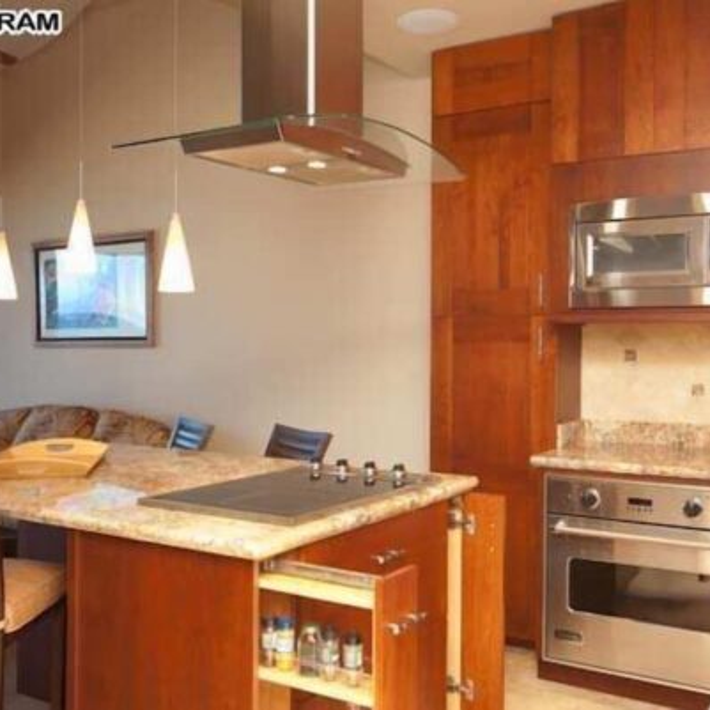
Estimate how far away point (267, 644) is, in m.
1.85
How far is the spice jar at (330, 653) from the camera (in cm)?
183.8
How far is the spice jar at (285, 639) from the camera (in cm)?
185.0
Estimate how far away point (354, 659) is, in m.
1.84
